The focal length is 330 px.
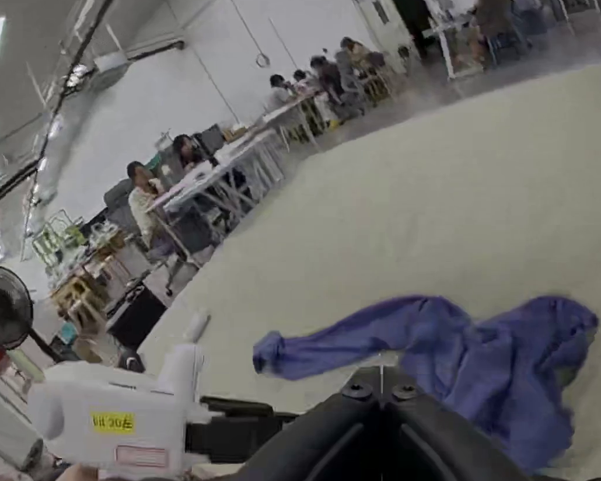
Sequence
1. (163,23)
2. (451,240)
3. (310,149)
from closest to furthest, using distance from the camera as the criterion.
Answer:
(451,240) → (310,149) → (163,23)

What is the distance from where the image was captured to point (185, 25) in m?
7.81

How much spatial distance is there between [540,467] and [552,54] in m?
4.46

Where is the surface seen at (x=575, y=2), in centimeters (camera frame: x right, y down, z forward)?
(494.3, -465.9, 364.7)

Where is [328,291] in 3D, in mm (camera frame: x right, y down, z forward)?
(55, 103, 664)

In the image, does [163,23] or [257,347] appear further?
[163,23]

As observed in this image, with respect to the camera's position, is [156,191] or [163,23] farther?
[163,23]

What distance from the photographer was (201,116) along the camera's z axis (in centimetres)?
952.5

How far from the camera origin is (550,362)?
245 mm

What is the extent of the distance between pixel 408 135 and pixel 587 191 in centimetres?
83.5

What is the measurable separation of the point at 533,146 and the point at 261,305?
0.75m

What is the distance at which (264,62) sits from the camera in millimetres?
7553

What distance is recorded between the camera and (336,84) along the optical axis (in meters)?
4.56

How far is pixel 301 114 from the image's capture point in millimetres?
3137

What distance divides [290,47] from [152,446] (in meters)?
8.25

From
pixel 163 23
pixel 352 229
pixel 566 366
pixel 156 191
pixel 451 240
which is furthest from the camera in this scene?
pixel 163 23

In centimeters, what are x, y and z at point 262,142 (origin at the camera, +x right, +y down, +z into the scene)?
(-21.1, -50.3, 168.2)

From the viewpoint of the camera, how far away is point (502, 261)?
0.44m

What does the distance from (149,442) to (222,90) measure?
9.68 meters

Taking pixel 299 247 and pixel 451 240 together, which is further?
pixel 299 247

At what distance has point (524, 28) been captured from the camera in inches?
151.97

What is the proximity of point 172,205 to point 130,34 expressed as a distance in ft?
32.96

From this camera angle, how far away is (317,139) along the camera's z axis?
5.06 meters
